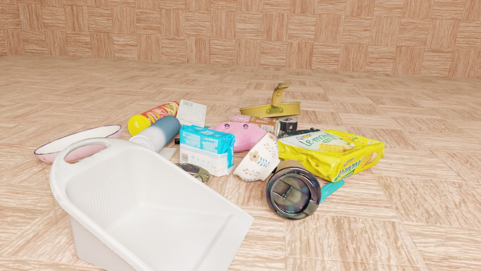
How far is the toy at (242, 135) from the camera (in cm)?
87.5
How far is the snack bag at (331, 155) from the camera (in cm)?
78.6
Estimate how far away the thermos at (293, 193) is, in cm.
62.4
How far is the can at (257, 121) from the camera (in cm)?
101.3
